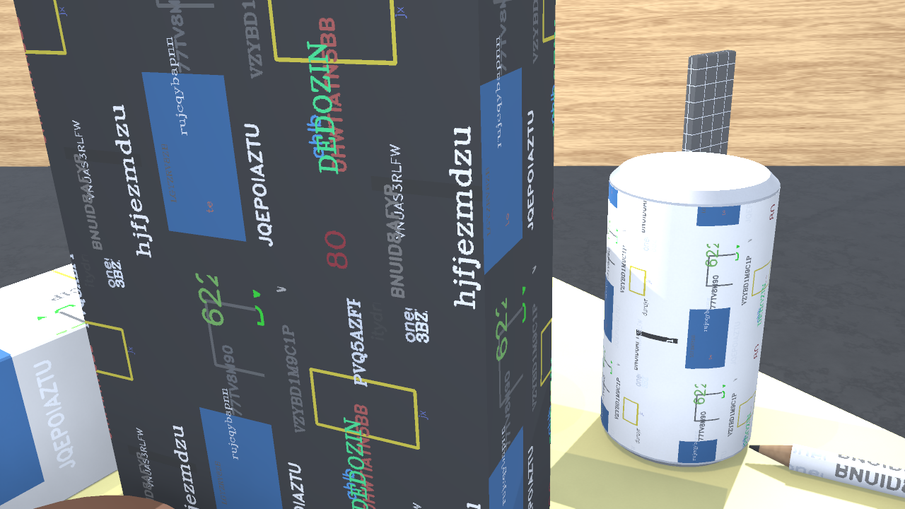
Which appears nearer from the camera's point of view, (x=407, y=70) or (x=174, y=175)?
(x=407, y=70)

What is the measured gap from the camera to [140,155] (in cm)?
25.1

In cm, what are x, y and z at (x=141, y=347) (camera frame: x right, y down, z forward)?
(-10.9, 3.2, 28.3)

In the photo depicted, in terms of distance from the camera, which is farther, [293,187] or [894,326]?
[894,326]

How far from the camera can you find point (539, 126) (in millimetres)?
242

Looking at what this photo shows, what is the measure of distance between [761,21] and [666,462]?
10.932 feet

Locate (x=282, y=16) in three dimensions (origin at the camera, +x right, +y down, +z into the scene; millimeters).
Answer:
(-45, -63, 213)

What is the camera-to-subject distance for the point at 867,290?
89.49 inches

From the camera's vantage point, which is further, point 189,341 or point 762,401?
point 762,401

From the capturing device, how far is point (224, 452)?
28.4 cm

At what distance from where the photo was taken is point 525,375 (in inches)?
10.22

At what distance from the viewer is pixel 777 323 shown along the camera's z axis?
210.6 centimetres

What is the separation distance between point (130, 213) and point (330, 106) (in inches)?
3.50

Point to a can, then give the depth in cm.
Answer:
(686, 303), 31.1 cm

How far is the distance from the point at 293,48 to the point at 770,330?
2.059 m

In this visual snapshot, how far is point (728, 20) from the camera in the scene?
10.823 ft

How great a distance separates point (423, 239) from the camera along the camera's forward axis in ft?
0.717

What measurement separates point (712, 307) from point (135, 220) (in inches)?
8.29
